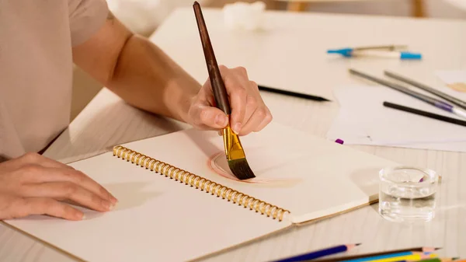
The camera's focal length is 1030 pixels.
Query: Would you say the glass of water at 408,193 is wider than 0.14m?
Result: No
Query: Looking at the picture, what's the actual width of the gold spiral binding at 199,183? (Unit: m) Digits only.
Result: 0.01
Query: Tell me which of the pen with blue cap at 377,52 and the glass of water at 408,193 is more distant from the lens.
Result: pen with blue cap
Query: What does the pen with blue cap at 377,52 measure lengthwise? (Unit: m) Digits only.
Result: 0.14
